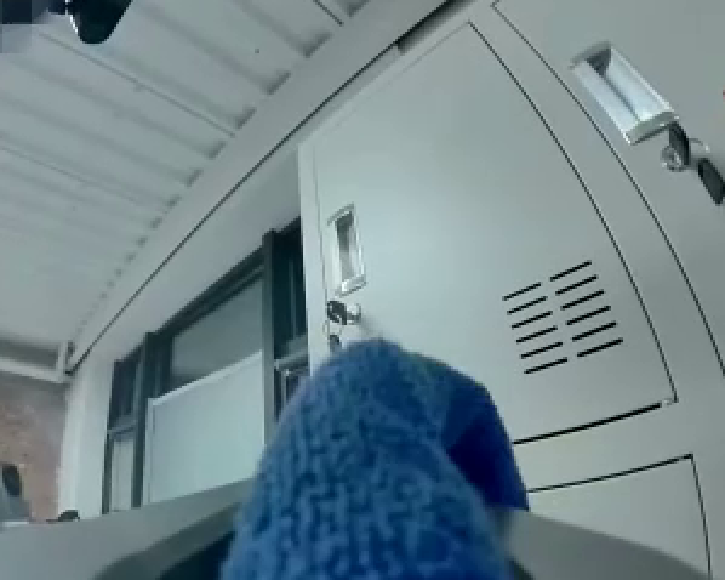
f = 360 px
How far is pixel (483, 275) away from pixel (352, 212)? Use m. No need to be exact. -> 0.17 m.
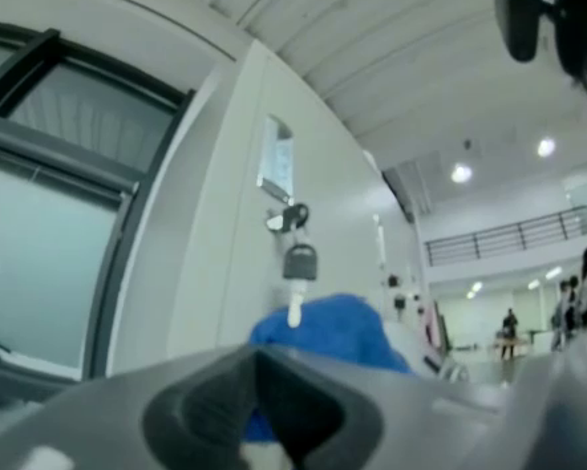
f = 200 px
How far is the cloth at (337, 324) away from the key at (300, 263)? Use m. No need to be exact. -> 0.04 m.
